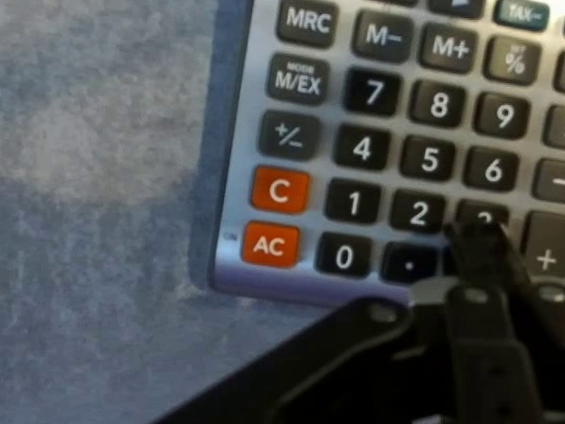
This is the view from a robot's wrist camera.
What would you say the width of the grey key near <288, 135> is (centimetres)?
1.5
